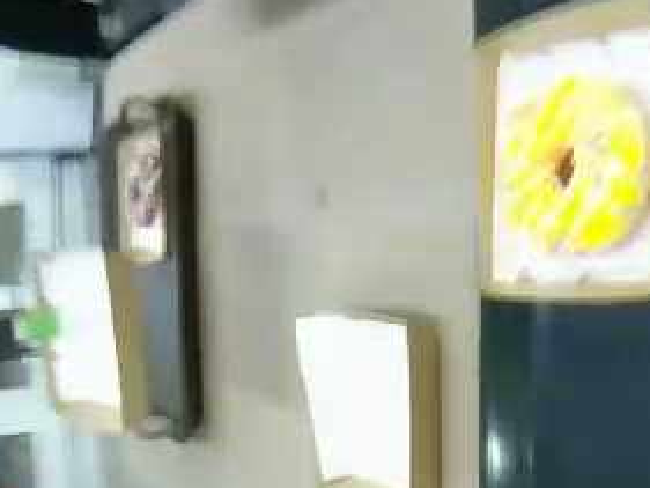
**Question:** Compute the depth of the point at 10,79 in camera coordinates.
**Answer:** Roughly 441.1 centimetres

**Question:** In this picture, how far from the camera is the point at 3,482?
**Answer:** Roughly 411.9 centimetres

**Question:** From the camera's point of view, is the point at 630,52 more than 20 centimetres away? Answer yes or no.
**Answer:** Yes

